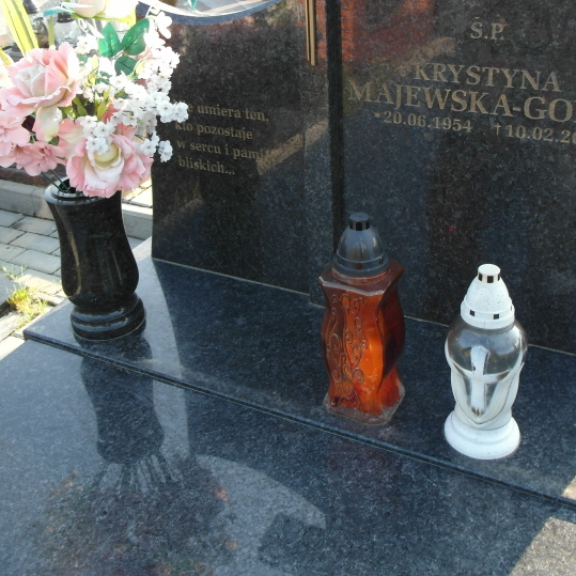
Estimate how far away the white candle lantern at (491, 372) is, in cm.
113.4
